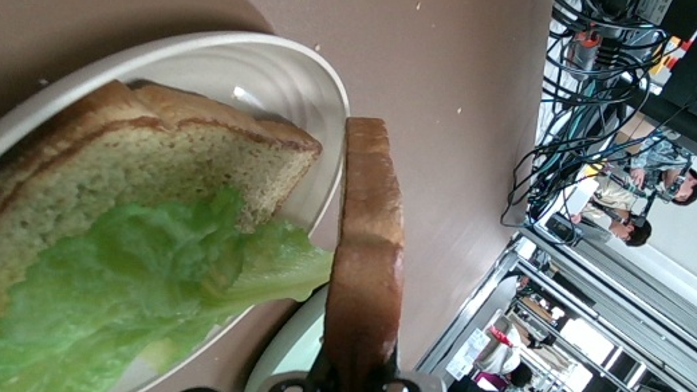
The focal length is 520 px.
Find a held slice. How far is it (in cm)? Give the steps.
Location: (369, 257)
Edge pixels: (329, 291), (402, 298)
Span in the image = sqrt((402 - 329)^2 + (298 - 291)^2) = 73 px
Actual span: about 1.7 cm
Distance = focal length * actual span / span in the image = 520 * 1.7 / 73 = 12.1 cm
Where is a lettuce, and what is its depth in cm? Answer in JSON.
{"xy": [121, 296], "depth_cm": 18.3}
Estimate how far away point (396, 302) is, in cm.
12.1
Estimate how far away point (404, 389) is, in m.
0.12
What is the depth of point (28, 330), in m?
0.17
